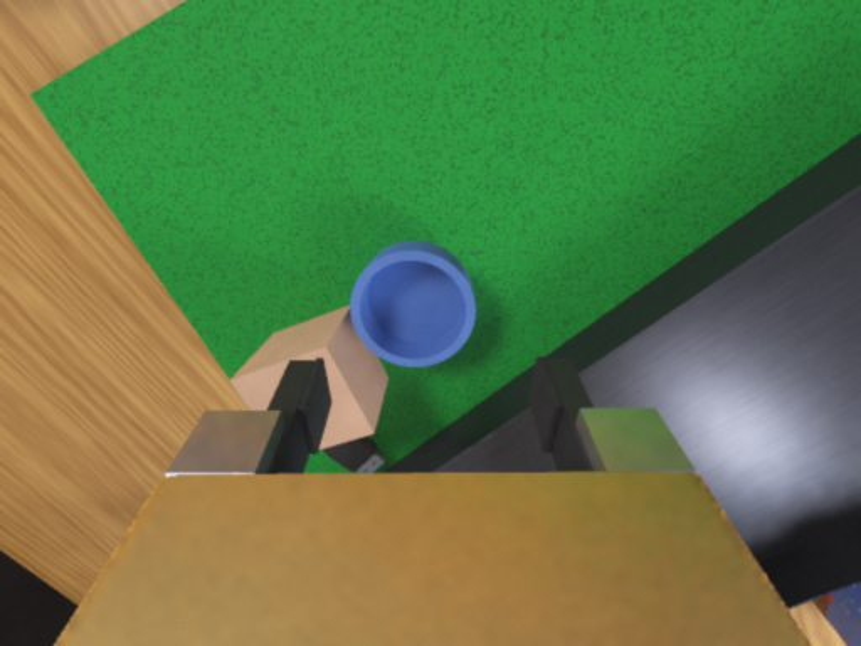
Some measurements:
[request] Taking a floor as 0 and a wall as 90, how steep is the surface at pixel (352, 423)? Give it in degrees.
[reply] 0
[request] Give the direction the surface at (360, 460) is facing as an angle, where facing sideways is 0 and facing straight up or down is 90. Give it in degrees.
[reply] 84
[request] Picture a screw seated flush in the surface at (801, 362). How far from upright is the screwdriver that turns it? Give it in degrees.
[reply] 0
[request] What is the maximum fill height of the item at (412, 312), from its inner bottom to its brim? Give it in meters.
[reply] 0.017
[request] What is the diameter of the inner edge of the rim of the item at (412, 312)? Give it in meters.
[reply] 0.047
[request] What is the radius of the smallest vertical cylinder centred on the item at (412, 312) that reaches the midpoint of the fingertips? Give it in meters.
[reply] 0.011
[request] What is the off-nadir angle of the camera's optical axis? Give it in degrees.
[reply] 24
